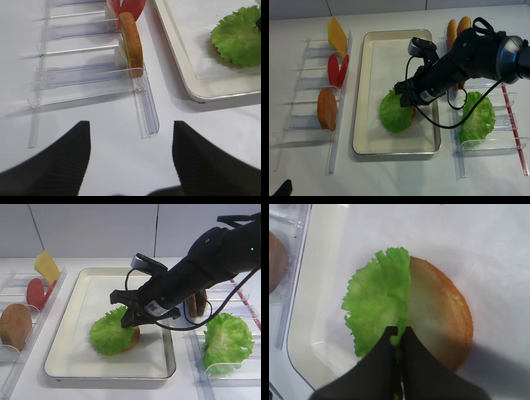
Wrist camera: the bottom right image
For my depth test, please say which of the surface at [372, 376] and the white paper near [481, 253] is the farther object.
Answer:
the white paper near [481, 253]
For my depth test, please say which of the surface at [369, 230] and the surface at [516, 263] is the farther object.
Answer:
the surface at [369, 230]
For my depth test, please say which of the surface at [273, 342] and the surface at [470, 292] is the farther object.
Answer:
the surface at [273, 342]
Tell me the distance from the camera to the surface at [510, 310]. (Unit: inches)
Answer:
5.0 in
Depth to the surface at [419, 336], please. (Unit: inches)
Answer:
5.7 in
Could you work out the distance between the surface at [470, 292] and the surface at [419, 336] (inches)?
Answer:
1.9 in
